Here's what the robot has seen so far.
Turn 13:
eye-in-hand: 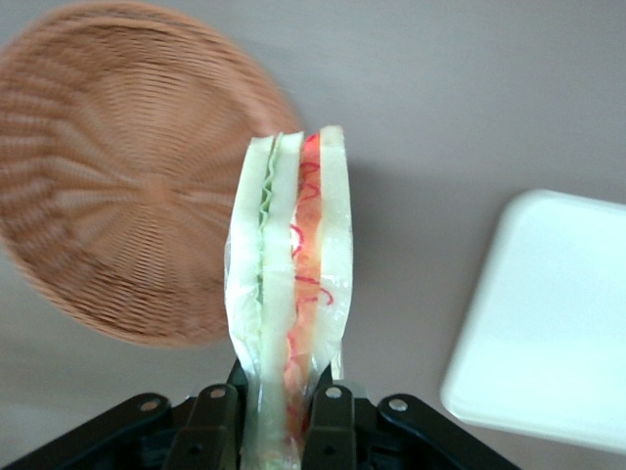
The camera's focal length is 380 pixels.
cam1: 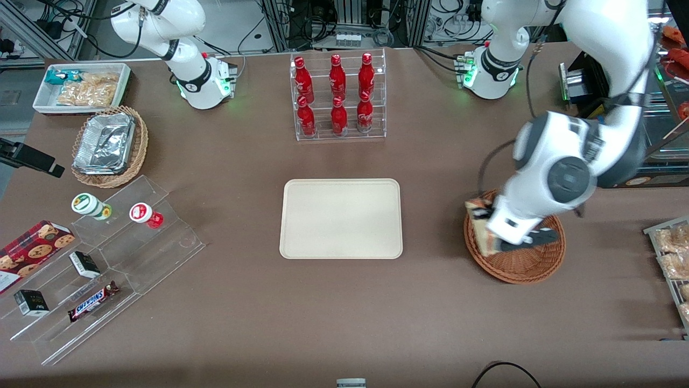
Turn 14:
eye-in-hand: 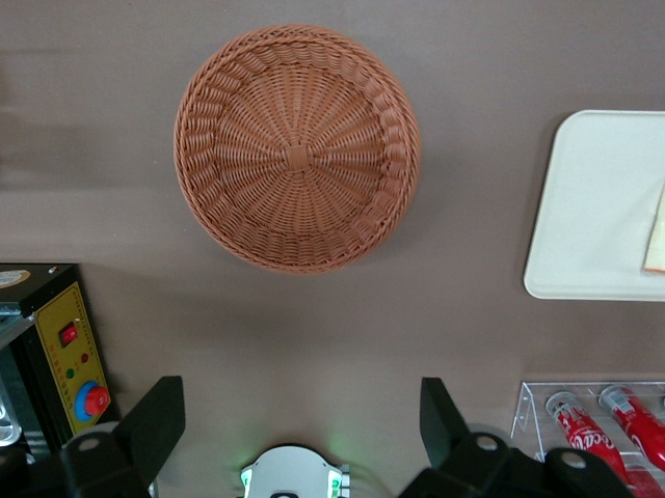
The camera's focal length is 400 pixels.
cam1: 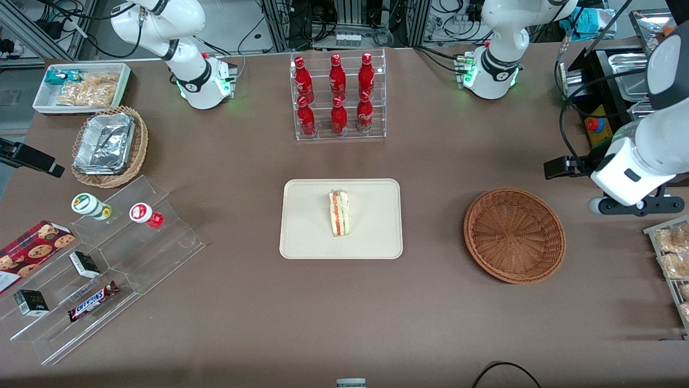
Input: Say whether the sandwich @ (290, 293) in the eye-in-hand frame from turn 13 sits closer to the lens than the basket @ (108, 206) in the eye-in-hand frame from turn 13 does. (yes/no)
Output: yes
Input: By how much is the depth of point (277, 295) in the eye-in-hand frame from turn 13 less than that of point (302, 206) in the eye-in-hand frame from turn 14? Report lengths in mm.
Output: 421 mm
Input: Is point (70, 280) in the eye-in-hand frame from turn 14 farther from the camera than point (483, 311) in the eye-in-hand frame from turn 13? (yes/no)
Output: yes
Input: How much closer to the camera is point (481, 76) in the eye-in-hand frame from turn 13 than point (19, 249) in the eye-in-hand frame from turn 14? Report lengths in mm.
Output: 267 mm
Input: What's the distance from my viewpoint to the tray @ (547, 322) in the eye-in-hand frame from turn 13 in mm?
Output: 390 mm
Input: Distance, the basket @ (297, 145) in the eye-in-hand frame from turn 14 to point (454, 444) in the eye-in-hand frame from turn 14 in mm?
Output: 456 mm
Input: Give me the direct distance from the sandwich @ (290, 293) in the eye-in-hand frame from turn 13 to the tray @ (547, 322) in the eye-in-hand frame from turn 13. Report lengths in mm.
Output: 367 mm
